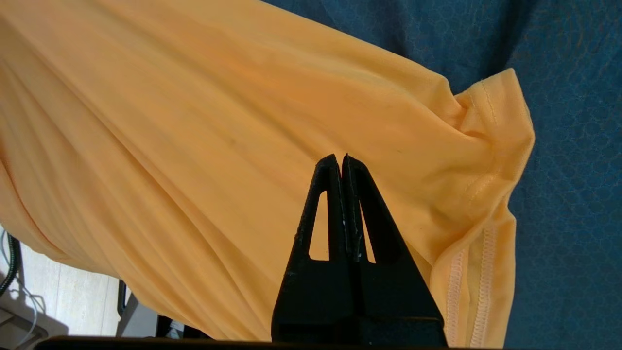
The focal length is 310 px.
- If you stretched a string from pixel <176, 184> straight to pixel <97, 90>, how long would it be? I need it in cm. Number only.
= 9.9
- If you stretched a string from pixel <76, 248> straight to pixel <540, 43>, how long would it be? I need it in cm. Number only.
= 41.0
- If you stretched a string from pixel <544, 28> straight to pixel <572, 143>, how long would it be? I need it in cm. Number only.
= 7.1
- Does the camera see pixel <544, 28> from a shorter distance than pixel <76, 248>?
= yep
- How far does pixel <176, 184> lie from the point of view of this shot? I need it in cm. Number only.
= 25.1
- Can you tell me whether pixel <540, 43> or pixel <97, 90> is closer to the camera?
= pixel <540, 43>
